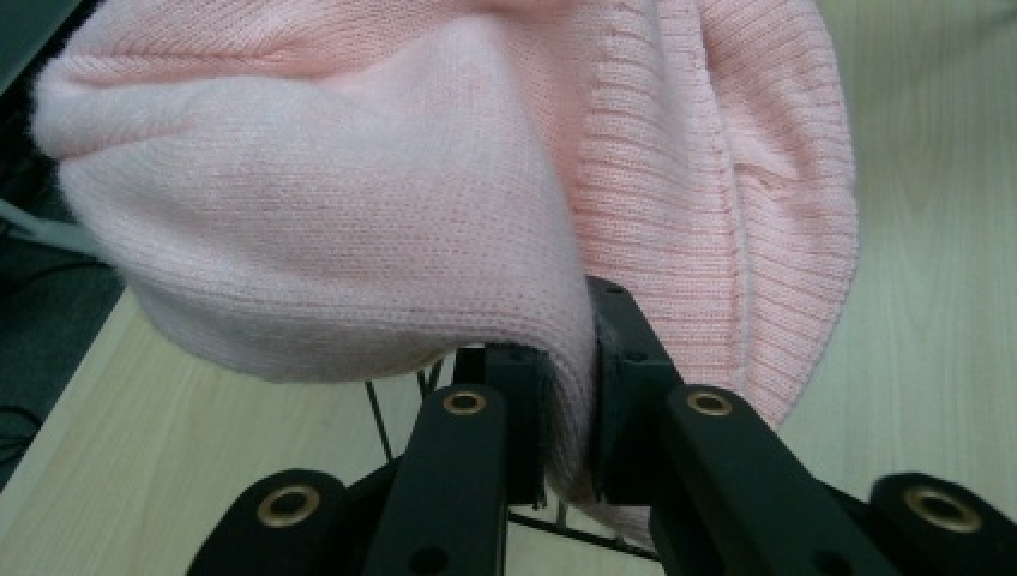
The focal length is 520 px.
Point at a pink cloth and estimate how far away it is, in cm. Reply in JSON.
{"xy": [360, 171], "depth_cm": 8.2}
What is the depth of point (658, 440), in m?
0.076
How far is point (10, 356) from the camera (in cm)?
125.4
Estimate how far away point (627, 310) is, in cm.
9.2
